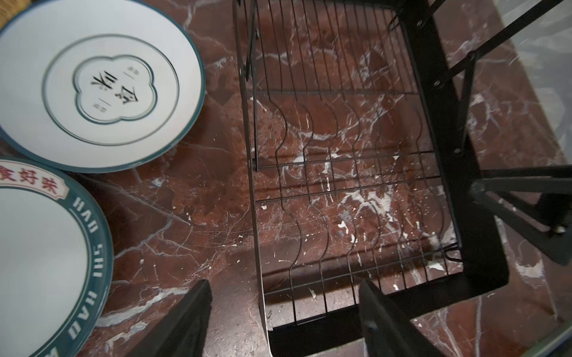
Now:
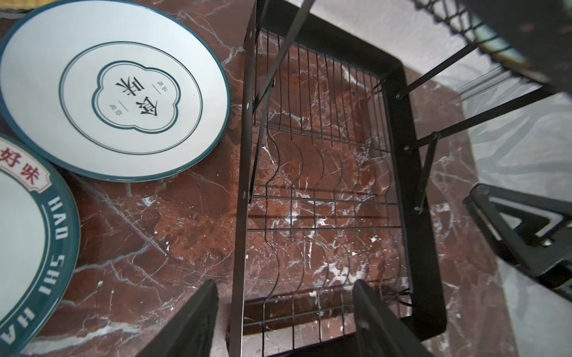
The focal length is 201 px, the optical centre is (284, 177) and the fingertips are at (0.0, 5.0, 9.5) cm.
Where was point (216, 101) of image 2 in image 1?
[188, 67]
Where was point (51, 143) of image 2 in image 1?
[55, 153]
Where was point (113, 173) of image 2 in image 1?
[115, 164]
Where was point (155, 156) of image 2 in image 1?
[148, 139]
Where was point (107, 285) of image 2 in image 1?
[148, 261]
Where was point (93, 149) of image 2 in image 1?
[92, 149]
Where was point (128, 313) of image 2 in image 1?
[174, 279]
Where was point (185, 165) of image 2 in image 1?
[177, 137]
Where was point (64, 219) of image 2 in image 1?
[90, 214]
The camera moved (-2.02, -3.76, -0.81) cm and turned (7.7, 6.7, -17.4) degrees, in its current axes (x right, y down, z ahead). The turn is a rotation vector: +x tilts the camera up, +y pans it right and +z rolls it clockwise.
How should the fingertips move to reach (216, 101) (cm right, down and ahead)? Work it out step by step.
Match in image 1: (188, 67)
Lens distortion: small
Corrected for the turn = (188, 67) rotated by (-7.7, -6.7, 17.4) degrees = (200, 69)
Shift in y = 69 − 101 = -32 px
Pixels from centre = 69 − 177 = -108 px
Depth = (focal length × move down − pixels from centre × move ahead) ÷ shift = (201 × (-3.76) − (-108) × (-0.81)) ÷ (-32) = (-755.76 − 87.48) ÷ (-32) = -843.24 ÷ (-32) = 26.4 cm
Right of the camera ≈ -9.0 cm
Down from the camera ≈ -9.5 cm
Offset = (right, down, depth) − fingertips = (-9.0, -9.5, 26.4) − (0.0, 5.0, 9.5) = (-9.0, -14.5, 16.9) cm
Between the fingers? no
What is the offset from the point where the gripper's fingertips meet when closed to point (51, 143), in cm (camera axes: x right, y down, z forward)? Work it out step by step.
Match in image 1: (55, 153)
Lens distortion: small
Corrected for the turn = (55, 153) rotated by (-7.7, -6.7, 17.4) degrees = (19, 99)
Shift in y = 99 − 143 = -44 px
Pixels from centre = 99 − 177 = -78 px
Depth = (focal length × move down − pixels from centre × move ahead) ÷ shift = (201 × (-3.76) − (-78) × (-0.81)) ÷ (-44) = (-755.76 − 63.18) ÷ (-44) = -818.94 ÷ (-44) = 18.6 cm
Right of the camera ≈ -21.7 cm
Down from the camera ≈ -3.0 cm
Offset = (right, down, depth) − fingertips = (-21.7, -3.0, 18.6) − (0.0, 5.0, 9.5) = (-21.7, -8.0, 9.1) cm
Between the fingers? no
